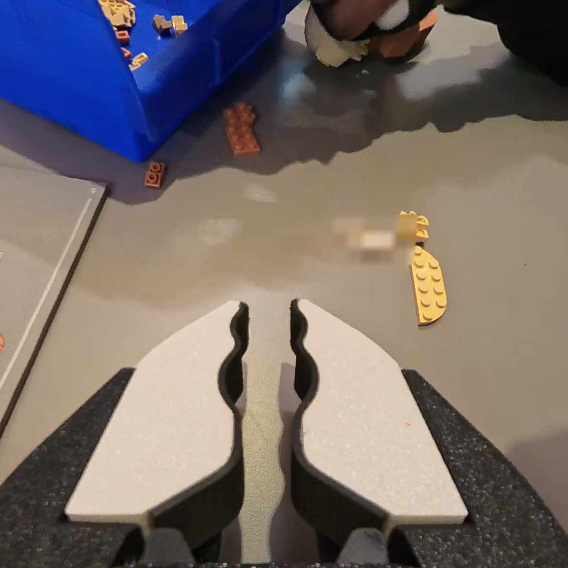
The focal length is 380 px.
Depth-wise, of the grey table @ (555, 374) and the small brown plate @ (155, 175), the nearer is the grey table.
